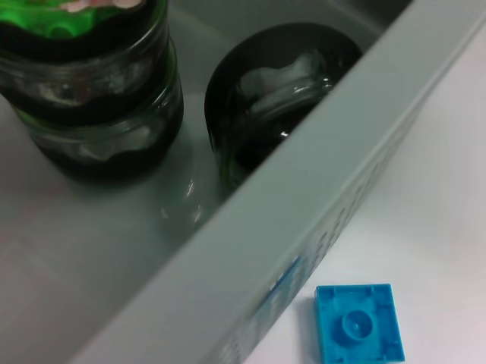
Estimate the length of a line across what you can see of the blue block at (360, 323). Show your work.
True size ~ 3.2 cm
Opposite edges: (318, 328), (396, 320)
Size in the image = sqrt((396 - 318)**2 + (328 - 320)**2) = 78 px
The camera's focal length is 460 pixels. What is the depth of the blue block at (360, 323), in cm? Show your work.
Distance from the camera = focal length * true size / size in the image = 460 * 3.2 / 78 = 18.9 cm
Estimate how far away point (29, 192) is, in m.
0.23
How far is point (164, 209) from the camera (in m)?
0.23
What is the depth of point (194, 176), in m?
0.23
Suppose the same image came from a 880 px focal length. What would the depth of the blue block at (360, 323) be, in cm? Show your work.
Distance from the camera = focal length * true size / size in the image = 880 * 3.2 / 78 = 36.1 cm
